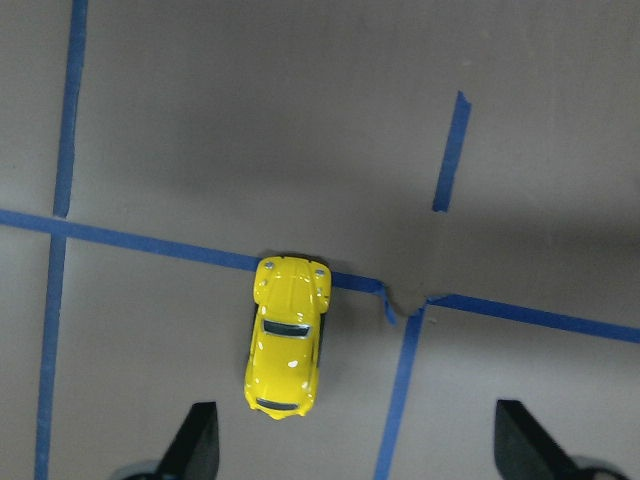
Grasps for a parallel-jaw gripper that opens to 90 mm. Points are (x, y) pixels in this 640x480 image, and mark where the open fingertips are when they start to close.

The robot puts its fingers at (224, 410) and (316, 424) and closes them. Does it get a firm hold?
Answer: No

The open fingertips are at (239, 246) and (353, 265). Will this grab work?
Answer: No

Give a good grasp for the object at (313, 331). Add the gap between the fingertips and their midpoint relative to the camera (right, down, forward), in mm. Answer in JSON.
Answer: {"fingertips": [[238, 330], [336, 342]], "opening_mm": 65, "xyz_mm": [-24, 64, 304]}

